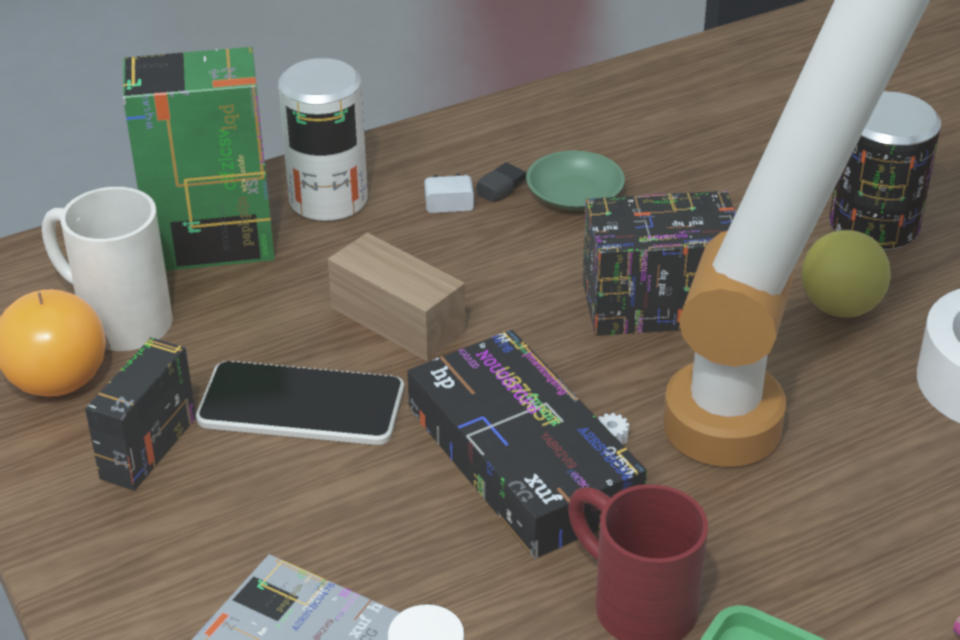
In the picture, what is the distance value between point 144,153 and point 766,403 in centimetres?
50.2

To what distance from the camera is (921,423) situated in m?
1.211

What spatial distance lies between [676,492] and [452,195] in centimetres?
43.8

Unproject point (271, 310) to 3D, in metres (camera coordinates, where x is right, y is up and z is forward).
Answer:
(-0.162, 0.007, 1.315)

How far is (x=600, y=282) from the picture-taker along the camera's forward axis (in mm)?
1255

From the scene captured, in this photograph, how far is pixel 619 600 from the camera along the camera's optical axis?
40.82 inches

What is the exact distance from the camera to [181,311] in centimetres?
131.5

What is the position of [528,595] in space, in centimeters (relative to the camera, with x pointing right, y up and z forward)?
(3.1, -17.7, 108.7)

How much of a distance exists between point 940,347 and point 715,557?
23.8 centimetres

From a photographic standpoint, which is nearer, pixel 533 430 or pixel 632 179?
pixel 533 430

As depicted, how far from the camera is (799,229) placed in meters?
1.059

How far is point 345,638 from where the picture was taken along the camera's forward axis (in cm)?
104.3

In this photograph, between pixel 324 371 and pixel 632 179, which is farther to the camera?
pixel 632 179

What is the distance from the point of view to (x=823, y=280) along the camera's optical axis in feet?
4.161

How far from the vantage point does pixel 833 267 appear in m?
1.264

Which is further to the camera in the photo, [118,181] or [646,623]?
[118,181]

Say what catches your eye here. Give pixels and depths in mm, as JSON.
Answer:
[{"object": "plug", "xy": [449, 194], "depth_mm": 1404}, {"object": "box", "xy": [200, 154], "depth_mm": 1290}]

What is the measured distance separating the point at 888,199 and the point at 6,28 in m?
2.239
